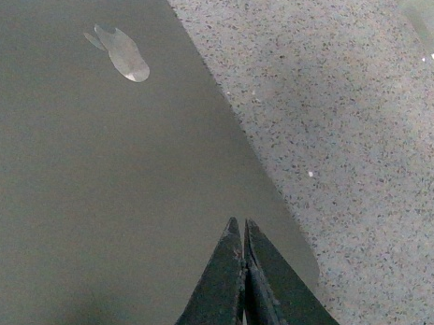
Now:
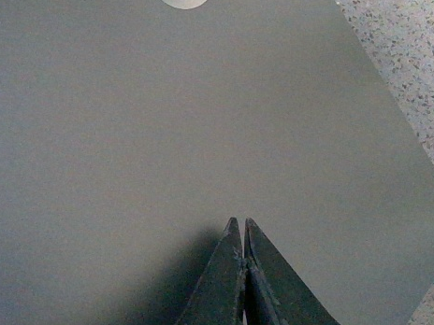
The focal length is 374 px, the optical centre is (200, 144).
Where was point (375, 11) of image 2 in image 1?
[259, 98]
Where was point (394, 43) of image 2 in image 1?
[274, 123]
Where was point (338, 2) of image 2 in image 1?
[229, 92]
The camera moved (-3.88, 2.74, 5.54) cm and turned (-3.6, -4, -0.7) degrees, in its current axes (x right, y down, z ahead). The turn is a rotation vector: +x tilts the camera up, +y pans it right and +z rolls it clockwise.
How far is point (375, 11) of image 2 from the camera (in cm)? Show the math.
Same point in image 1: (259, 98)
Lens distortion: small
Without the rotation = (259, 98) rotated by (3.6, 4, 0.7) degrees = (288, 74)
Parallax in x = 288 - 375 = -87 px
Pixels from centre = 288 - 200 = 88 px
Depth = (focal length * move right - pixels from centre * move ahead) / parallax = (374 * (-3.88) - 88 * 5.54) / (-87) = (-1451.12 - 487.52) / (-87) = -1938.64 / (-87) = 22.3 cm
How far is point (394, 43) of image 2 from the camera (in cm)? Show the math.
Same point in image 1: (274, 123)
Lens distortion: small
Without the rotation = (274, 123) rotated by (3.6, 4, 0.7) degrees = (302, 100)
Parallax in x = 302 - 394 = -92 px
Pixels from centre = 302 - 200 = 102 px
Depth = (focal length * move right - pixels from centre * move ahead) / parallax = (374 * (-3.88) - 102 * 5.54) / (-92) = (-1451.12 - 565.08) / (-92) = -2016.2 / (-92) = 21.9 cm
